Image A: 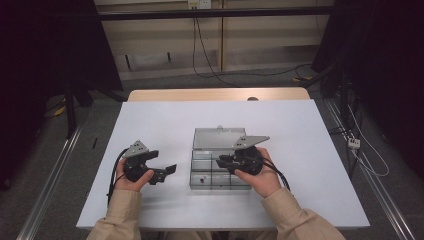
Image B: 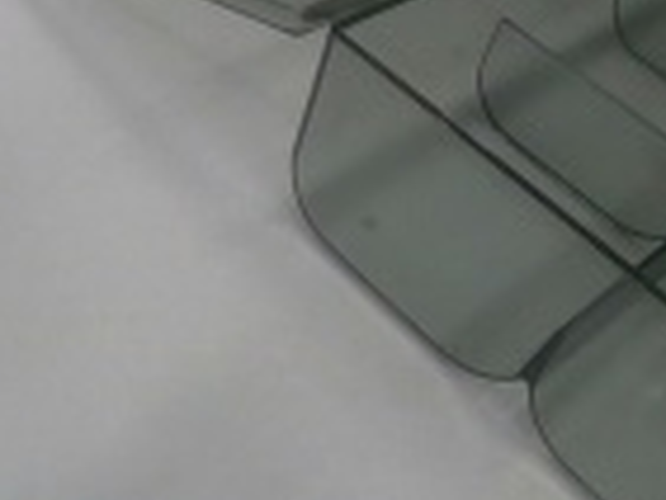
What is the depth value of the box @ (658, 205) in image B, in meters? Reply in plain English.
In camera coordinates, the box @ (658, 205) in image B has a depth of 0.237 meters.

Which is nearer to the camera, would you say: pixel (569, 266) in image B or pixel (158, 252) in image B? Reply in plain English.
Between pixel (569, 266) in image B and pixel (158, 252) in image B, the one more in the foreground is pixel (569, 266) in image B.

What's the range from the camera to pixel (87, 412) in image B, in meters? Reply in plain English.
The camera sees pixel (87, 412) in image B at a depth of 0.164 meters.

